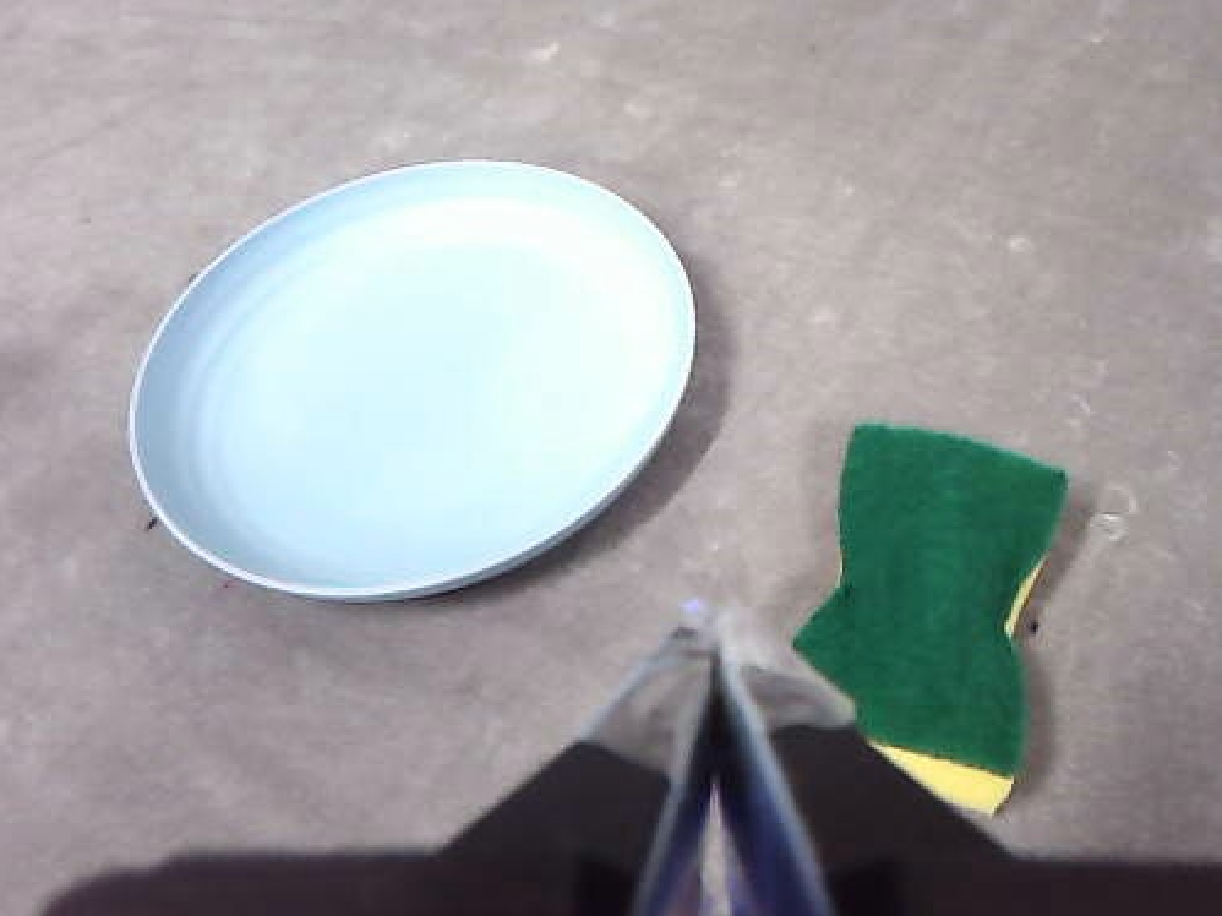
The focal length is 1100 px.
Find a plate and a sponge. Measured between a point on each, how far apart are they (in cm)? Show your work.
Plate: at (415, 373), depth ≈ 41.4 cm
Sponge: at (944, 596), depth ≈ 30.7 cm
Gap across the image ≈ 18.9 cm
Depth gap = 41.4 - 30.7 = 10.7 cm
Distance = √(gap across the image² + depth gap²) = √(18.9² + 10.7²) = 21.7 cm
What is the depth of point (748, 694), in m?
0.106
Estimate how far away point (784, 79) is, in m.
0.507
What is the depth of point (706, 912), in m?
0.232
